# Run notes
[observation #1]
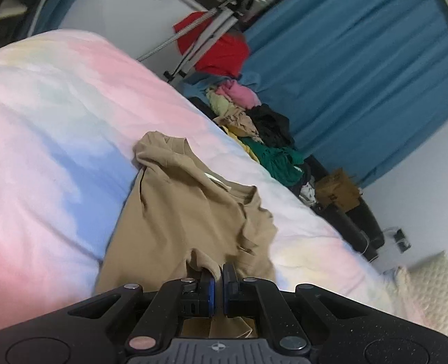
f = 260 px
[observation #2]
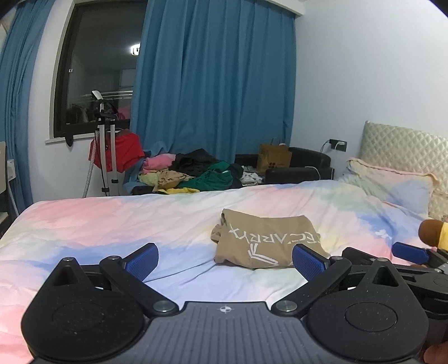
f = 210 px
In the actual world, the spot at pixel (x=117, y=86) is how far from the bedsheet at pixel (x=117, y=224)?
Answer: 1.485 metres
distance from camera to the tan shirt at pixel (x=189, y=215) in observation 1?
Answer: 0.315 metres
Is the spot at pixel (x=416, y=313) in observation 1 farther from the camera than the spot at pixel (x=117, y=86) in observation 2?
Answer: no
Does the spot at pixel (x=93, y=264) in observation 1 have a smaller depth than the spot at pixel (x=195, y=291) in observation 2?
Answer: yes
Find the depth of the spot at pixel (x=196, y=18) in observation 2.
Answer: 1.298 metres
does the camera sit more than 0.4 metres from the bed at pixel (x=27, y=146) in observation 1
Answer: no
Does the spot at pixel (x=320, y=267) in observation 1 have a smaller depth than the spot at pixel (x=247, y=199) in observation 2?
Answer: yes
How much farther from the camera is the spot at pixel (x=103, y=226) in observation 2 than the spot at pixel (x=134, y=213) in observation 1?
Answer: 0.245 metres
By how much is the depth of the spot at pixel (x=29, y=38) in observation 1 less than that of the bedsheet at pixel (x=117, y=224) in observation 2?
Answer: 0.218 metres
